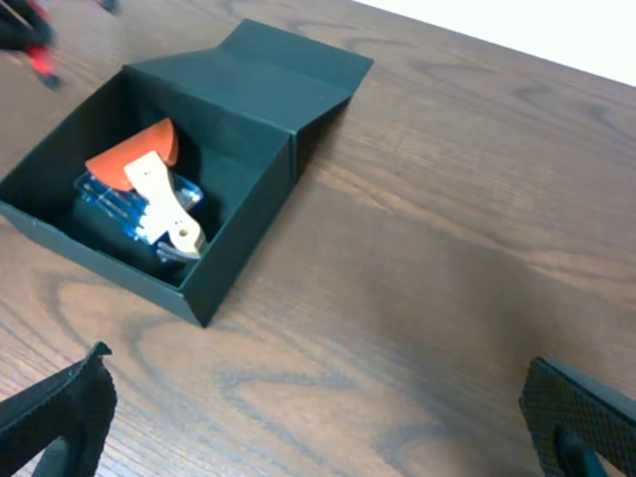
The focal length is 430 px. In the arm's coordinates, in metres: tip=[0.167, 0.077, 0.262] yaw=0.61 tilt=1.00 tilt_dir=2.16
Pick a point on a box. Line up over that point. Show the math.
Box: at (245, 93)
Going straight down, the gripper lands: below the image
Offset right in the image ≈ -0.070 m
Offset up in the image ≈ 0.352 m
Image right, in the arm's axes = (cos(yaw), sin(yaw)) = (cos(0.61), sin(0.61)) = (0.820, 0.573)
Image up, in the arm's axes = (-sin(yaw), cos(yaw)) = (-0.573, 0.820)
Move = offset right · image right + offset up · image up = -0.070 · (0.820, 0.573) + 0.352 · (-0.573, 0.820) = (-0.259, 0.249) m
Goal = tip + move = (0.167, 0.077) + (-0.259, 0.249) = (-0.092, 0.326) m
Length of the move = √((-0.259)² + 0.249²) = 0.359 m
Lined up to begin with (within 0.02 m)? 0.359 ≥ 0.02, so no
